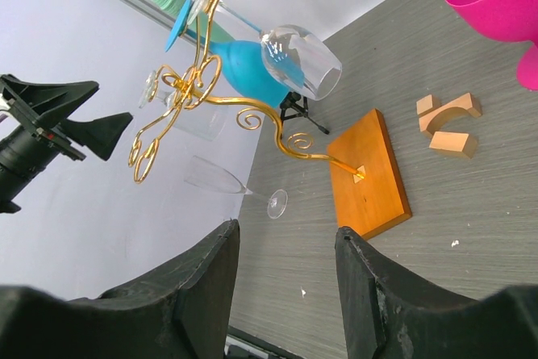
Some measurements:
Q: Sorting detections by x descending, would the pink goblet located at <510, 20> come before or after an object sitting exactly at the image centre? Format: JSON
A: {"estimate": "before"}
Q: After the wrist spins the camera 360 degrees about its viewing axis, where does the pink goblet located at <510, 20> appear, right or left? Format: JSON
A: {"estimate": "right"}
